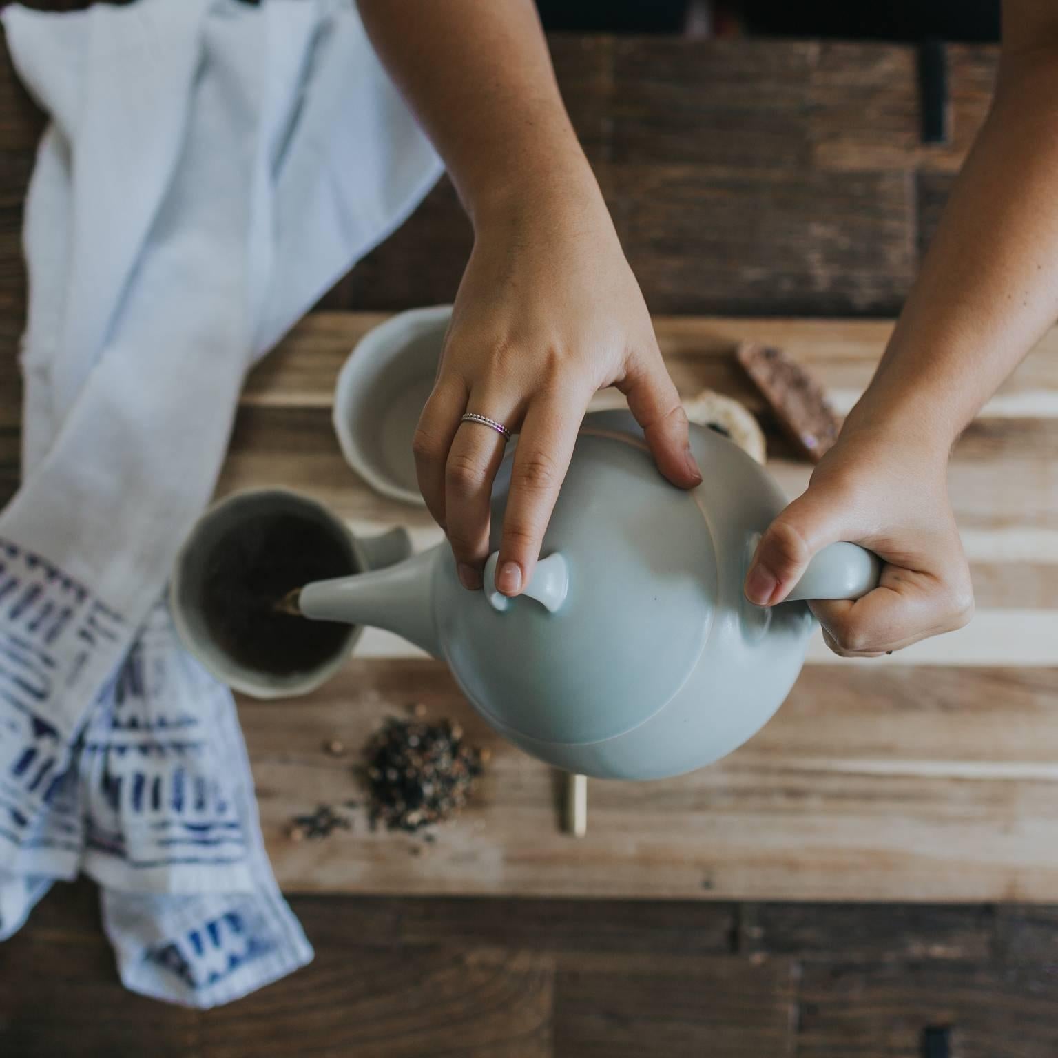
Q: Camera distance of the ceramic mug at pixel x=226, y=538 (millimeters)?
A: around 663 mm
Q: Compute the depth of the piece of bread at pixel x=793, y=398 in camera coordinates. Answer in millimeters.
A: around 709 mm
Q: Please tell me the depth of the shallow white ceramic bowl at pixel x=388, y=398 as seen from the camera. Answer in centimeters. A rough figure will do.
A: around 71 cm
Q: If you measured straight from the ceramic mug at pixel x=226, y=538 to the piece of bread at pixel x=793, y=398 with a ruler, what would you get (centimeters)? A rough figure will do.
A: around 30 cm
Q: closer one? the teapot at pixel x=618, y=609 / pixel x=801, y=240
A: the teapot at pixel x=618, y=609
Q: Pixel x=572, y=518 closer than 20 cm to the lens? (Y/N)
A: N
